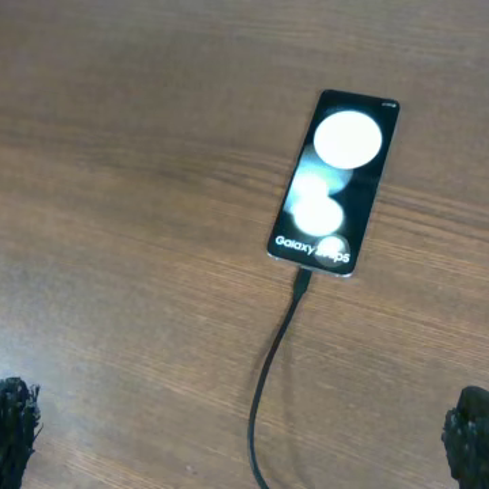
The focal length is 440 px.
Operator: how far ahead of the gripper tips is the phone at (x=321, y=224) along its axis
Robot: around 25.9 cm
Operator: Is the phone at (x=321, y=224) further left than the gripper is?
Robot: no
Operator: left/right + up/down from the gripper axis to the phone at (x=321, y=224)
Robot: 5.9 cm to the right / 6.3 cm down
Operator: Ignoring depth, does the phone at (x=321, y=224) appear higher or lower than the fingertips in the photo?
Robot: higher
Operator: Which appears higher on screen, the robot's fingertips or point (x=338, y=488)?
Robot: the robot's fingertips
